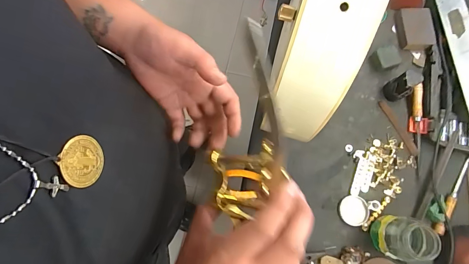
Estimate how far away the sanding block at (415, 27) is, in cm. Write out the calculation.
Edge pixels: (415, 8), (415, 51)
True span ≈ 10.6 cm
Apparent span = 51 - 8 = 43 px
Focal length ≈ 290 px
Depth = focal length × true span / apparent span = 290 × 10.6 / 43 = 71.5 cm
